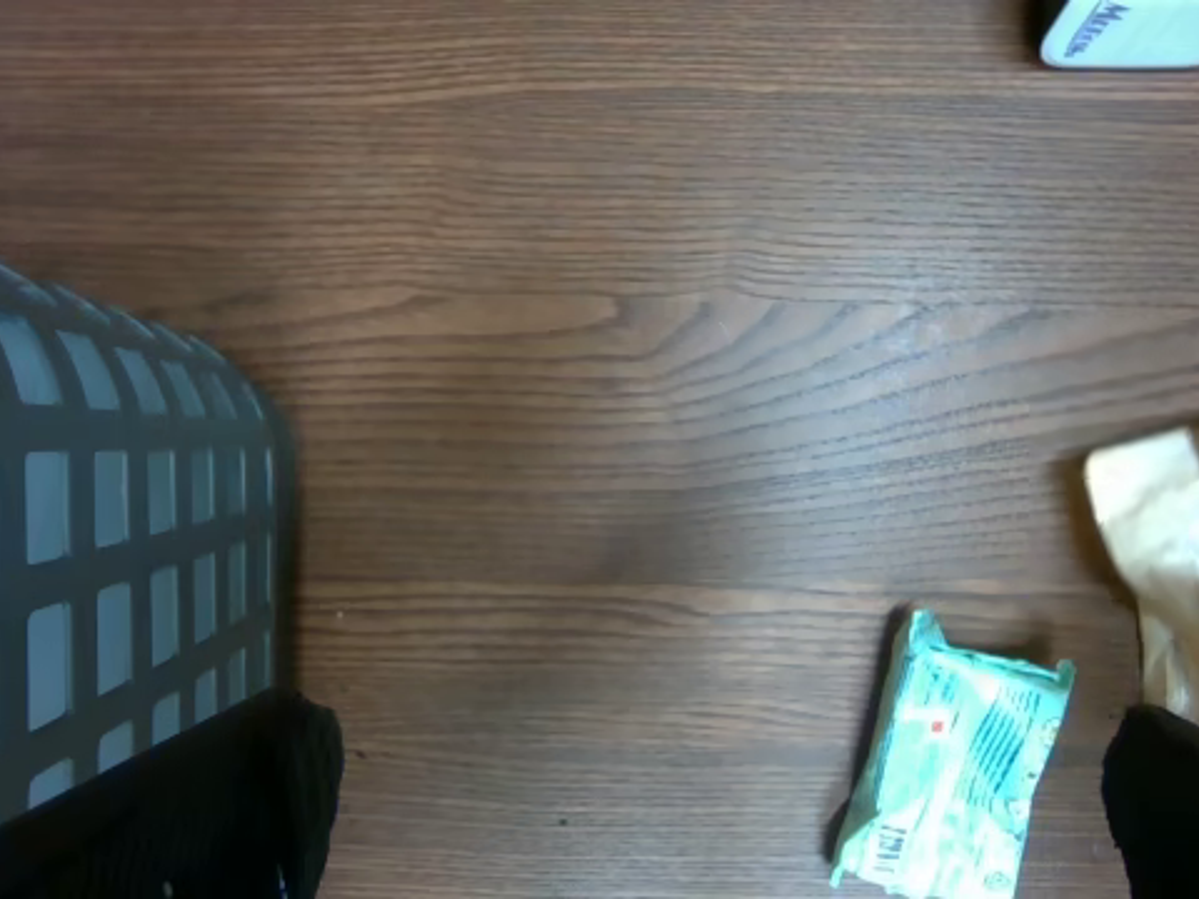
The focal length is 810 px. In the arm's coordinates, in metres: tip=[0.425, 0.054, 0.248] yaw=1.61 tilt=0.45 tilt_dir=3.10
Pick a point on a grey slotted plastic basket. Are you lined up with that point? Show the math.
Grey slotted plastic basket: pixel (61, 575)
Where the gripper would land: (685, 527)
Offset right in the image ≈ -0.142 m
Offset up in the image ≈ 0.004 m
Image right, in the arm's axes = (cos(yaw), sin(yaw)) = (cos(1.61), sin(1.61)) = (-0.039, 0.999)
Image up, in the arm's axes = (-sin(yaw), cos(yaw)) = (-0.999, -0.039)
Move = offset right × image right + offset up × image up = -0.142 × (-0.039, 0.999) + 0.004 × (-0.999, -0.039) = (0.002, -0.142) m
New position = tip + move = (0.425, 0.054) + (0.002, -0.142) = (0.427, -0.088) m
Distance to move = √(0.002² + (-0.142)²) = 0.142 m
Lined up (within 0.02 m)? 0.142 ≥ 0.02, so no
